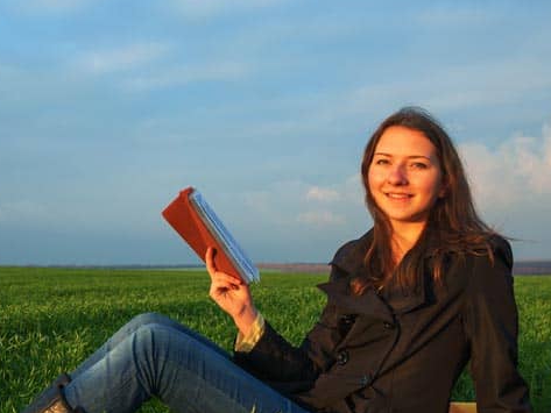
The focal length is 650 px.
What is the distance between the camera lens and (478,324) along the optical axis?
313cm

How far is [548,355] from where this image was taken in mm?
6981

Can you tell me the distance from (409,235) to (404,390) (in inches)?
34.4

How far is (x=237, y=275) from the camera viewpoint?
349 cm

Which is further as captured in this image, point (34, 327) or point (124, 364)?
point (34, 327)

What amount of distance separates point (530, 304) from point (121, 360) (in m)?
12.5

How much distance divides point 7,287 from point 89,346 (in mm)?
14108

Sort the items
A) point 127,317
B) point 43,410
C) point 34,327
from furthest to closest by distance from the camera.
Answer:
point 127,317, point 34,327, point 43,410

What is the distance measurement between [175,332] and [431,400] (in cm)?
134

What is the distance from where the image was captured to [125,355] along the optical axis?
3.21m

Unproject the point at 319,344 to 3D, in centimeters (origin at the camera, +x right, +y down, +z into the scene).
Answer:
(26, 82, 382)

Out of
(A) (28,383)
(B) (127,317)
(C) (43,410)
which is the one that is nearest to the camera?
(C) (43,410)

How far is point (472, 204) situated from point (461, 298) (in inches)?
23.2

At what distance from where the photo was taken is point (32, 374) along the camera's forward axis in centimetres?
546

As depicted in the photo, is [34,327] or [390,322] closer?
[390,322]

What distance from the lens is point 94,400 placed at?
3.20 metres

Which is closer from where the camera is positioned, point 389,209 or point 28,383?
point 389,209

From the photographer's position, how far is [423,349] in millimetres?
3251

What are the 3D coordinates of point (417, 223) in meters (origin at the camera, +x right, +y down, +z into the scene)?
(0.79, 0.10, 3.62)

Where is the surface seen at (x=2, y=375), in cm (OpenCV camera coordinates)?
(-232, 144, 553)

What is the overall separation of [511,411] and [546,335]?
649 centimetres

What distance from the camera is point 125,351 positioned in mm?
3209

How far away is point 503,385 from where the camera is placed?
2989mm
